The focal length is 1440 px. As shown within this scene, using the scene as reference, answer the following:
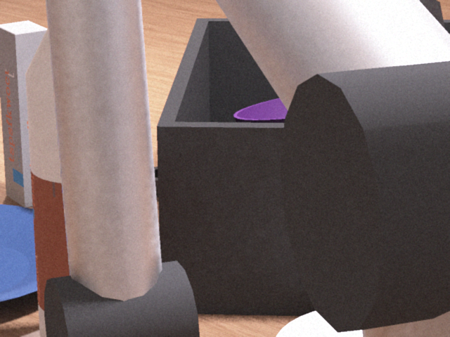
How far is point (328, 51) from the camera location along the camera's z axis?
0.485 m

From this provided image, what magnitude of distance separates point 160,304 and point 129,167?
0.304 ft

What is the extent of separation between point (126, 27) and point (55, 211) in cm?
24.5

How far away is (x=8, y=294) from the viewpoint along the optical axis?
126.7 cm

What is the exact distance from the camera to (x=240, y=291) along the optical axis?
48.86 inches

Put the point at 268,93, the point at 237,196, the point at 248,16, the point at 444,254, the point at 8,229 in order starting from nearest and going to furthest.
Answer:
the point at 444,254
the point at 248,16
the point at 237,196
the point at 8,229
the point at 268,93

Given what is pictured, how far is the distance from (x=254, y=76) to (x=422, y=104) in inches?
45.63

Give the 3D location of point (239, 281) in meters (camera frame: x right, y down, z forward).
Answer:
(0.012, 0.097, 1.238)

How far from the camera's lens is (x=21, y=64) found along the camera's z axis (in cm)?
145.6

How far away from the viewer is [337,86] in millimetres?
425

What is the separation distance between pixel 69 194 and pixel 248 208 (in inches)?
11.89

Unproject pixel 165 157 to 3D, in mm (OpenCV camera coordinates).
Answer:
(-50, -9, 1206)

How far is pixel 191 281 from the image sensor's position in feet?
4.072

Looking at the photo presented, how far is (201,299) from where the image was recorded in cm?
124.6

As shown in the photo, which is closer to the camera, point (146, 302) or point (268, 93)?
point (146, 302)

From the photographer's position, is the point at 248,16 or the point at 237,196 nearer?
the point at 248,16

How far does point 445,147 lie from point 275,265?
0.821 m

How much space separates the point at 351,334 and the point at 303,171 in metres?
0.751

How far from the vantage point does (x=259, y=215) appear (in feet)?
3.994

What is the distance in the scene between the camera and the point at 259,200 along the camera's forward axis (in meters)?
1.213

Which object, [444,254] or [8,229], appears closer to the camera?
[444,254]

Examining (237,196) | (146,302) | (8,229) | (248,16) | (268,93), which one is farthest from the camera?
(268,93)

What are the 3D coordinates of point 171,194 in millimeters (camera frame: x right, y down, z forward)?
(-45, 22, 1217)
